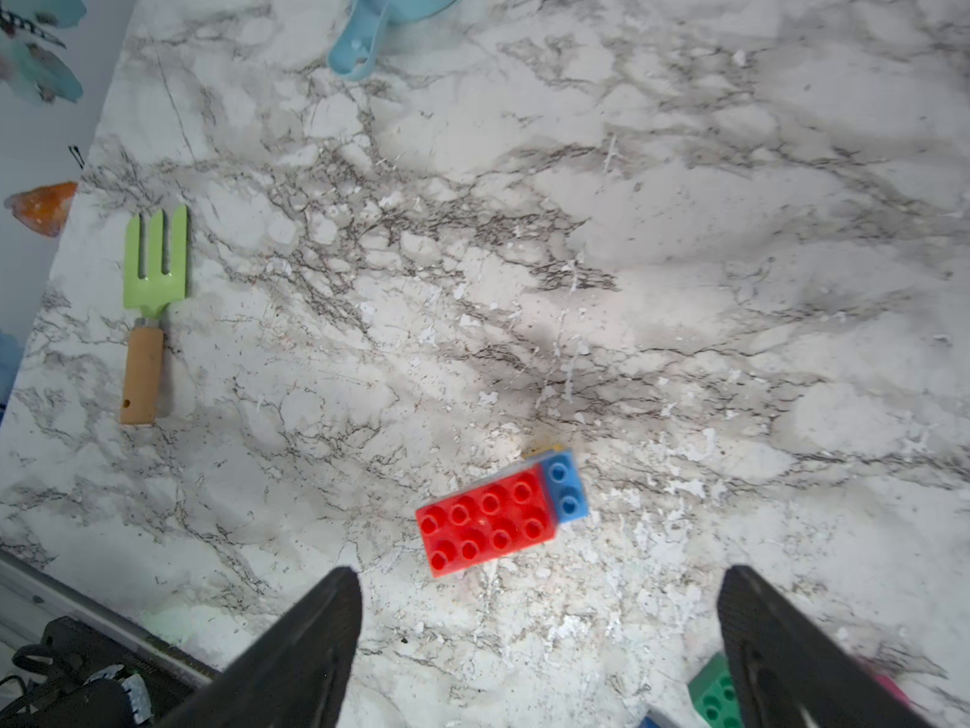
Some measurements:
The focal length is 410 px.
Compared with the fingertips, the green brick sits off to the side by 11.5 centimetres right.
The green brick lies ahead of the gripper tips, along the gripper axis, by 8.0 centimetres.
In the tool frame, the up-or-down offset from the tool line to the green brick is 20.4 centimetres down.
